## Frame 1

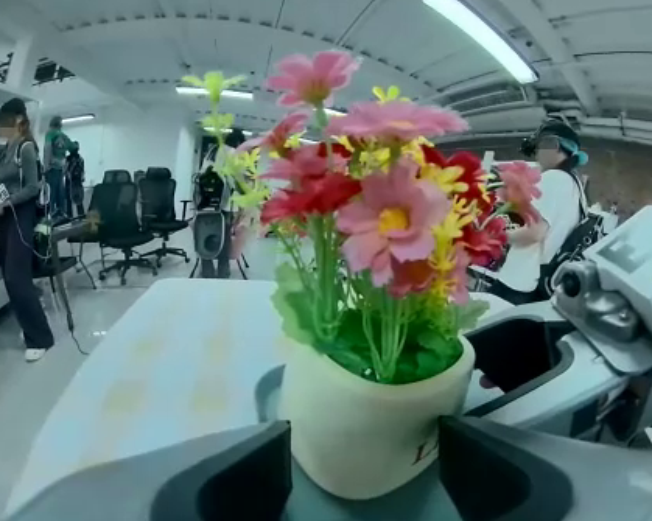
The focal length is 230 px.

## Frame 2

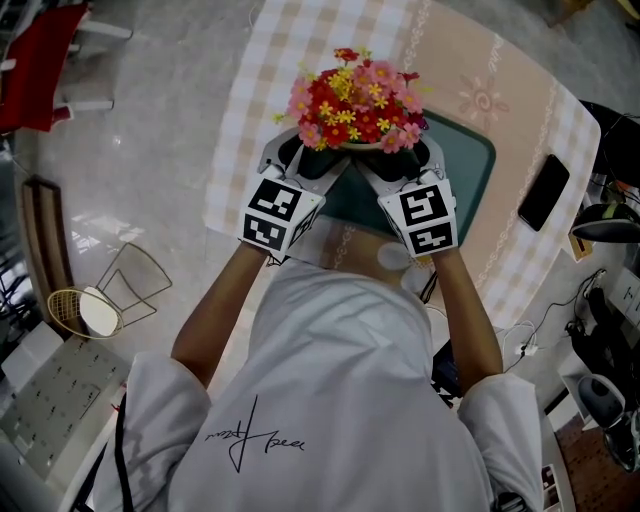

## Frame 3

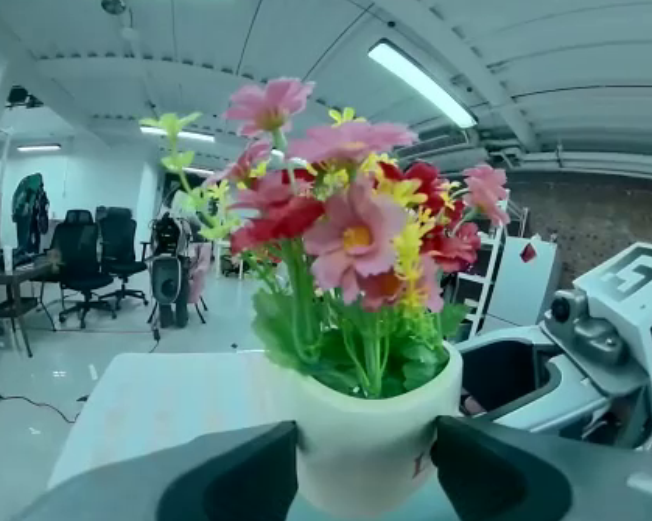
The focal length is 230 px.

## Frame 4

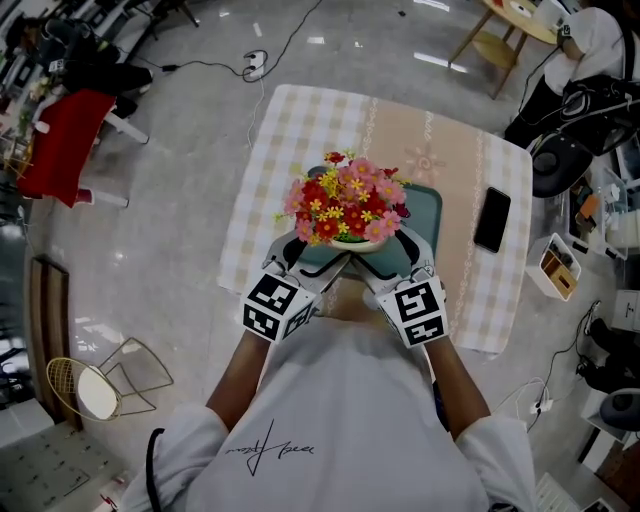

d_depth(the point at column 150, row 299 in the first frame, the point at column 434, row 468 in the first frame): 0.193 meters
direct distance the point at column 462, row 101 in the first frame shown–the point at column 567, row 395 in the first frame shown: 3.908 meters
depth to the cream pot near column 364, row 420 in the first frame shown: 0.082 meters
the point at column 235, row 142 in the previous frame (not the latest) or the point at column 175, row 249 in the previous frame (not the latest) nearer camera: The point at column 175, row 249 in the previous frame (not the latest)
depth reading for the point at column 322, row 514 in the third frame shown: 0.147 meters
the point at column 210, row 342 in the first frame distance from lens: 0.223 meters
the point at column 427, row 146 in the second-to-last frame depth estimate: 3.050 meters
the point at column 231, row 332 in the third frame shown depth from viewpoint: 2.424 meters
